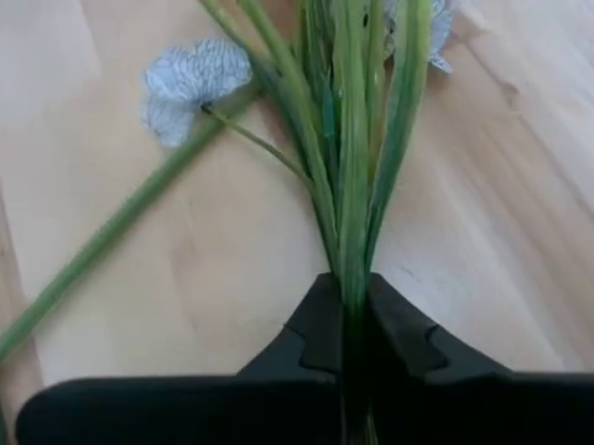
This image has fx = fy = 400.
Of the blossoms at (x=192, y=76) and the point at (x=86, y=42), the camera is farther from the point at (x=86, y=42).
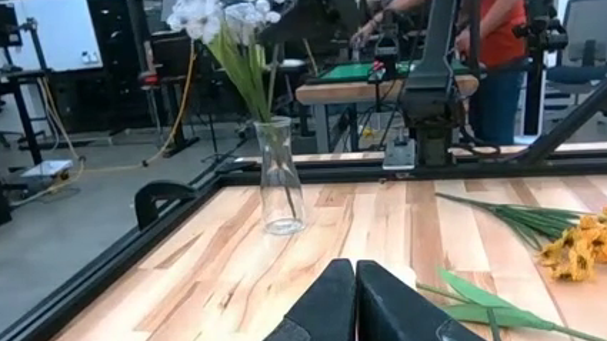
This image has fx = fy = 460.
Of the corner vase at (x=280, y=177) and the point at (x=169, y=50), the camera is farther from the point at (x=169, y=50).
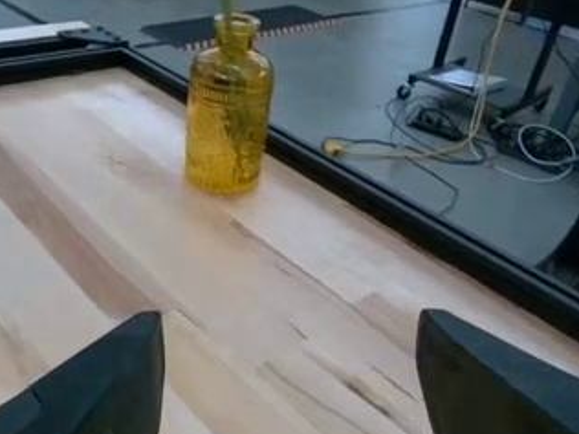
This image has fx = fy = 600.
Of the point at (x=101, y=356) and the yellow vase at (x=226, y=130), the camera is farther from the yellow vase at (x=226, y=130).
